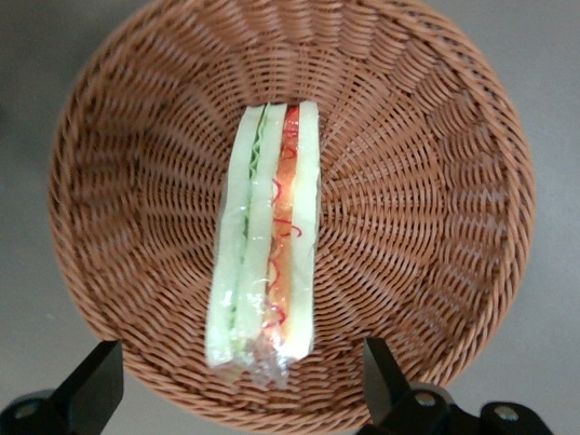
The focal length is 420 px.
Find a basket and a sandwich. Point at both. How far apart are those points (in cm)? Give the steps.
Basket: pixel (429, 187), depth ≈ 28.3 cm
Sandwich: pixel (265, 245), depth ≈ 21.2 cm
Difference across the image ≈ 10.8 cm
Depth difference = 28.3 - 21.2 = 7.1 cm
Total distance = sqrt(difference across the image^2 + depth difference^2) = sqrt(10.8^2 + 7.1^2) = 12.9 cm
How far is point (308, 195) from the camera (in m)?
0.226
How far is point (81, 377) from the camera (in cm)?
11.8
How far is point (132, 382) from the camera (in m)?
0.339
